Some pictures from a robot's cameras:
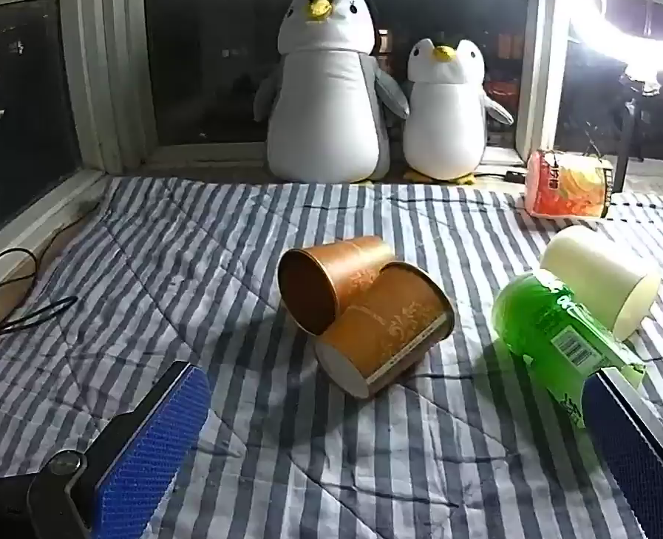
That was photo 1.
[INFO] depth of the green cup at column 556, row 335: 28.6 centimetres
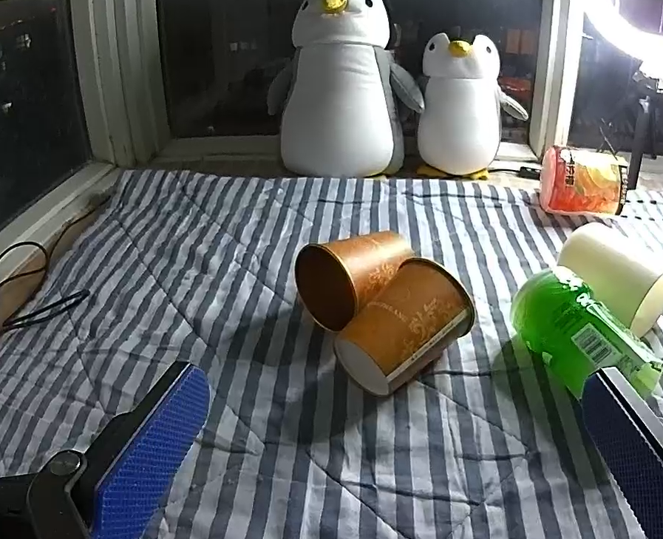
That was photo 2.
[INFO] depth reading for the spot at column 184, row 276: 45.3 centimetres
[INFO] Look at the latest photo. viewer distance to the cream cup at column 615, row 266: 32.3 centimetres
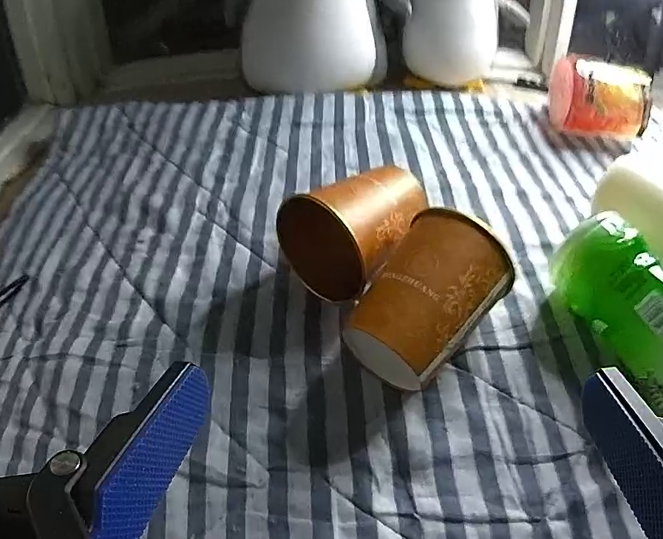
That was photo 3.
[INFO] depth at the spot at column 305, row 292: 30.8 centimetres
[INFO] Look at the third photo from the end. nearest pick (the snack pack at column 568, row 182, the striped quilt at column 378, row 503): The striped quilt
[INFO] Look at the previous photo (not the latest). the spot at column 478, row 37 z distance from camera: 53.4 centimetres
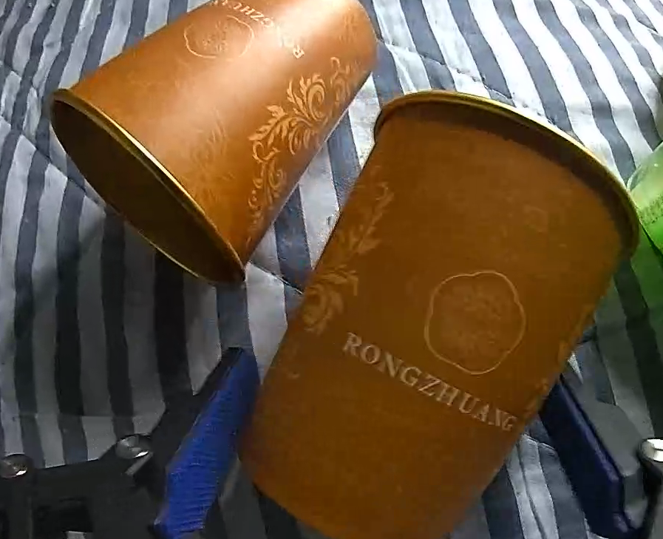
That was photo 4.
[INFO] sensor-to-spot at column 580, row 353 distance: 13.0 centimetres
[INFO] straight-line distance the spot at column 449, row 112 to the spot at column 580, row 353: 9.6 centimetres
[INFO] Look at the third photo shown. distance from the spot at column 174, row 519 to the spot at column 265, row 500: 5.2 centimetres
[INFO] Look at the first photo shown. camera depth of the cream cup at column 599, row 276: 32.7 centimetres
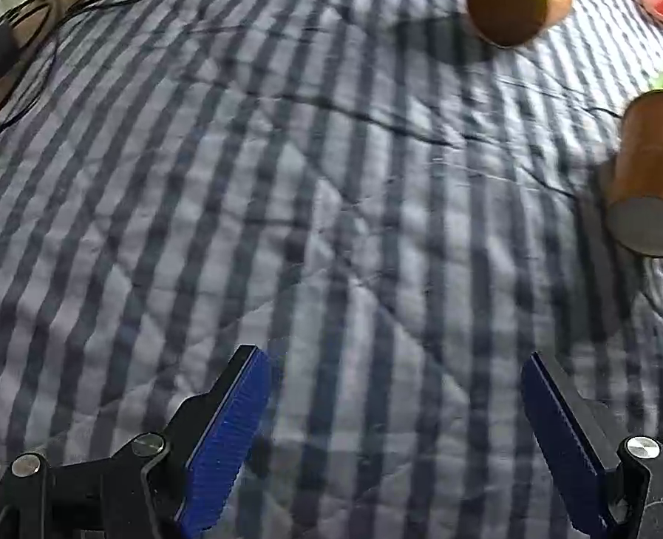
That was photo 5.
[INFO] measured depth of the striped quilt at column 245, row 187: 22.1 centimetres
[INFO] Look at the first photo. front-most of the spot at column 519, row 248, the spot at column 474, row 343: The spot at column 474, row 343
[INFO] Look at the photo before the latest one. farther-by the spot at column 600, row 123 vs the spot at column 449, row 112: 7.5 centimetres
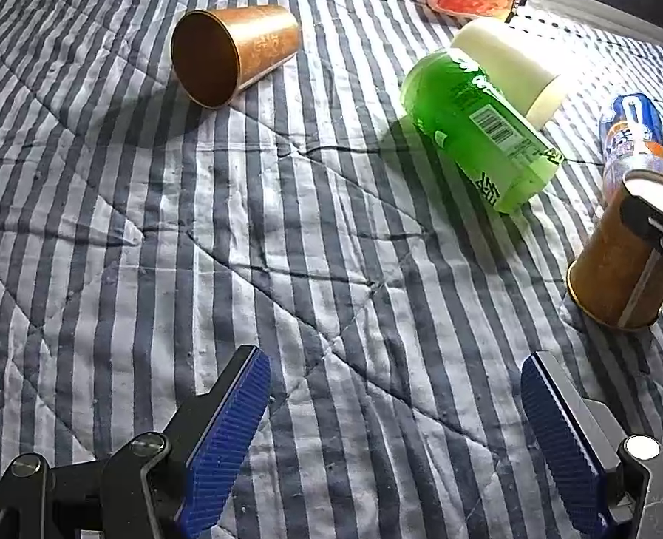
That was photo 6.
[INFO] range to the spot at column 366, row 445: 20.7 centimetres
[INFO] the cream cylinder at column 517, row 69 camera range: 31.8 centimetres
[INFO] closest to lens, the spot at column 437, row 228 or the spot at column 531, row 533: The spot at column 531, row 533
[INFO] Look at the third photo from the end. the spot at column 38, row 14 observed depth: 20.0 centimetres
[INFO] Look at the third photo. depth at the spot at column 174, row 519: 20.5 centimetres
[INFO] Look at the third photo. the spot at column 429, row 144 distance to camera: 42.1 centimetres
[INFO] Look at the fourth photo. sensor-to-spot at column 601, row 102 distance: 15.8 centimetres
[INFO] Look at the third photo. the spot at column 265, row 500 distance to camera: 21.2 centimetres
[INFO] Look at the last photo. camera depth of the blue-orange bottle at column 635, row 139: 30.7 centimetres
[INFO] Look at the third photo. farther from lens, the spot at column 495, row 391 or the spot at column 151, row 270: The spot at column 151, row 270
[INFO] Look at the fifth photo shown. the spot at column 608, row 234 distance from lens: 23.1 centimetres
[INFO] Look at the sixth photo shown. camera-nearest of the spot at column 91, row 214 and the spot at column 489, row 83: The spot at column 91, row 214
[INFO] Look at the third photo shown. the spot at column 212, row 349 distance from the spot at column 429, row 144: 27.9 centimetres
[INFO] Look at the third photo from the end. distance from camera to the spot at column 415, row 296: 7.6 centimetres
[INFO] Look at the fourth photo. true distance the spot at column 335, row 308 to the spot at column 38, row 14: 26.6 centimetres
